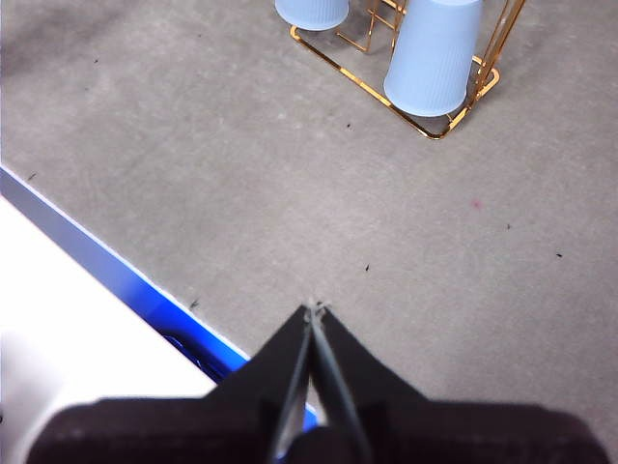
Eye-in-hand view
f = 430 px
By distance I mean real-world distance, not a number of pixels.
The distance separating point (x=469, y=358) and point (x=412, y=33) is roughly 28.7 centimeters.
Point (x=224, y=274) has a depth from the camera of 40.5 centimeters.
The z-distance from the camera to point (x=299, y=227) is 42.7 centimeters.
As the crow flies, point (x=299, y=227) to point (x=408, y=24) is 20.6 centimeters.
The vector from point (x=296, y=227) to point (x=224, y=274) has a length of 8.2 centimeters.
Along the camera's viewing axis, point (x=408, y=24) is 38.1 centimeters out.
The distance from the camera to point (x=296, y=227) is 42.7 centimeters.
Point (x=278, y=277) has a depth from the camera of 40.6 centimeters.
